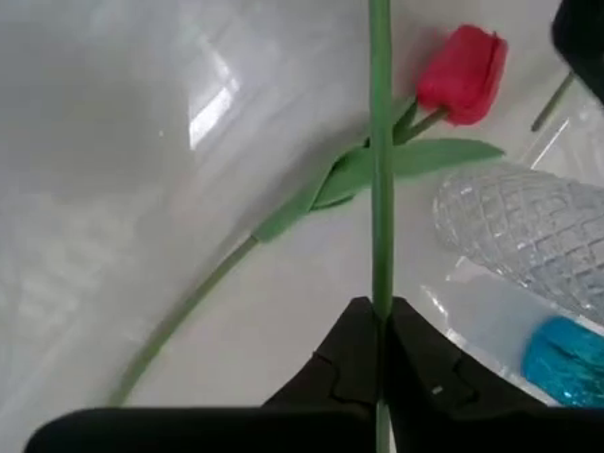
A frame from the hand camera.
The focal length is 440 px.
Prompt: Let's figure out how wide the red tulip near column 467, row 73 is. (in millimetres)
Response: 31 mm

